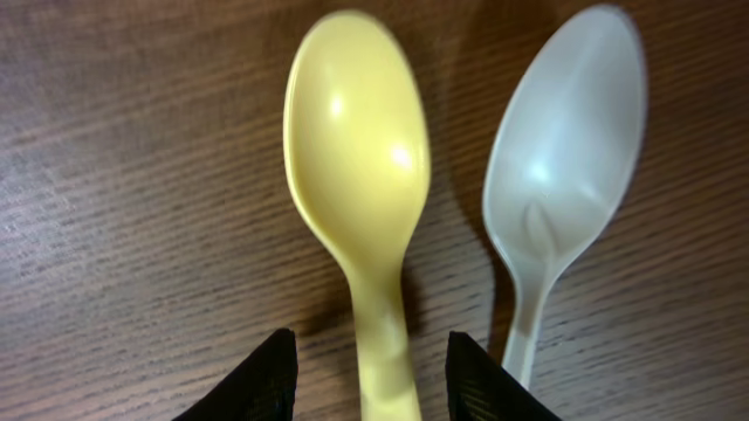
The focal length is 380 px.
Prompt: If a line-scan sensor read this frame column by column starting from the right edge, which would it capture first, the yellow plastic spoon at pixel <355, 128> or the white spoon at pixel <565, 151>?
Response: the white spoon

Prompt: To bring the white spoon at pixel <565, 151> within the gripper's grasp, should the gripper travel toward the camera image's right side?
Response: yes

